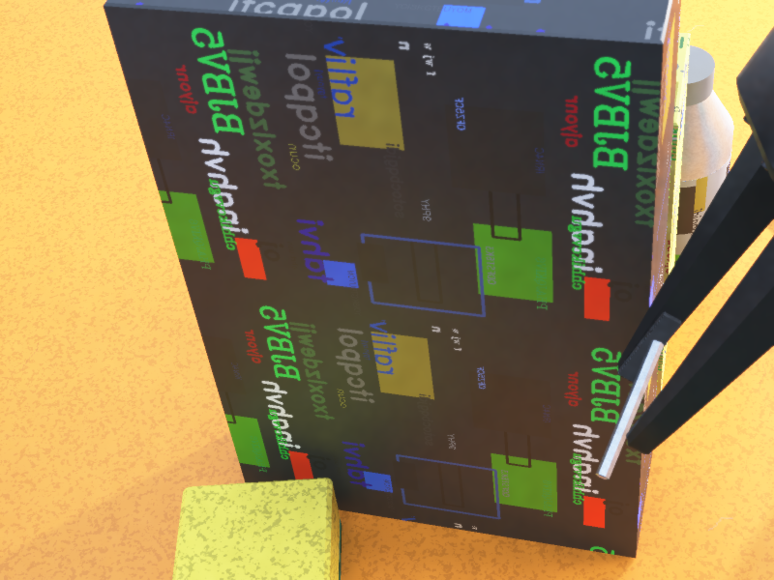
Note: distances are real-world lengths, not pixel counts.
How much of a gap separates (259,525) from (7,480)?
0.489 feet

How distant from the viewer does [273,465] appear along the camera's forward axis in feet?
1.975

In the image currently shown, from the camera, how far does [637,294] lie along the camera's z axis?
46.6cm

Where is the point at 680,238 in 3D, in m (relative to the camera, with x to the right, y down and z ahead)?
(0.145, -0.026, 0.666)

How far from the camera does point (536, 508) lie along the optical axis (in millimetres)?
574

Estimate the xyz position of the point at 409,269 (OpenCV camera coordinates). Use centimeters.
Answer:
(0.8, -0.7, 48.6)

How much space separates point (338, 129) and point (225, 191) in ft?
0.189

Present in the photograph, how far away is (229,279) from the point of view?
0.517 m

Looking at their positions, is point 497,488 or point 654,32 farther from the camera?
point 497,488

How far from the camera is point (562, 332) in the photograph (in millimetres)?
489

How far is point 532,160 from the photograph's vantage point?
43.4 cm

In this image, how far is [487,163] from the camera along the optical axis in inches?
17.34

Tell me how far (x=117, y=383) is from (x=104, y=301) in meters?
0.061

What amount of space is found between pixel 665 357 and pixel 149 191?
1.040 ft

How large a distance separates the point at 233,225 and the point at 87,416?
0.217m

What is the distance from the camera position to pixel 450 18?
40.8cm

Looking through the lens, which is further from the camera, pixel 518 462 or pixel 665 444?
pixel 665 444

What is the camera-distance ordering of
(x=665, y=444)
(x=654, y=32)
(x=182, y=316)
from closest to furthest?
(x=654, y=32)
(x=665, y=444)
(x=182, y=316)

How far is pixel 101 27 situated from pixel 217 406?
1.165 ft

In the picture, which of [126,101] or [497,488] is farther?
[126,101]

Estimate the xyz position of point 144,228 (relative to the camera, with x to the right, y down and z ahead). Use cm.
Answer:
(-13.7, -3.5, 76.3)

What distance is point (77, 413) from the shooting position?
2.206 feet

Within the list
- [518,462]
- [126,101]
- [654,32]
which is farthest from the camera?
[126,101]
